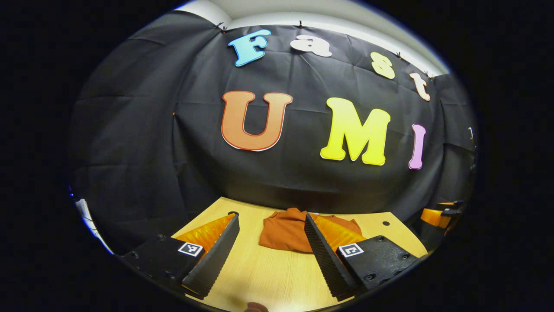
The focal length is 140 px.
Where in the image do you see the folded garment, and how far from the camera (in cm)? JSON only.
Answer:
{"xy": [283, 229], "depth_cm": 51.0}

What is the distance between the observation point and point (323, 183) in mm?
591

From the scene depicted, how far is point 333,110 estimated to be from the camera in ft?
1.692

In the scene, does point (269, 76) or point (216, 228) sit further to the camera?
point (269, 76)

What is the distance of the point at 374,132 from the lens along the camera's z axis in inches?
19.91

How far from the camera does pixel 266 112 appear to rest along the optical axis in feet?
1.865

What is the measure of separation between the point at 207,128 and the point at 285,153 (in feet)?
1.287

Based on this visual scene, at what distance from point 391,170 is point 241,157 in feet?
2.513

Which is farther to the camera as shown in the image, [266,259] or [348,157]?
[348,157]

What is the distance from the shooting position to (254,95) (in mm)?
567

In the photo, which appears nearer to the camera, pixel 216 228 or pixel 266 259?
pixel 216 228

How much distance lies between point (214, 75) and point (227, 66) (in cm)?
9.5

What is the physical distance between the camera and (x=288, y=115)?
55.0 cm

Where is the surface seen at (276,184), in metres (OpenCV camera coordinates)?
(0.002, 0.133, 0.617)

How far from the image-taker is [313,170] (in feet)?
1.898

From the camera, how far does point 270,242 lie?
42.6cm

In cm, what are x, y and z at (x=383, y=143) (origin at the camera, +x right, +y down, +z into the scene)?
(50.5, -8.0, 50.9)

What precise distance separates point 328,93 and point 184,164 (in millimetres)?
805
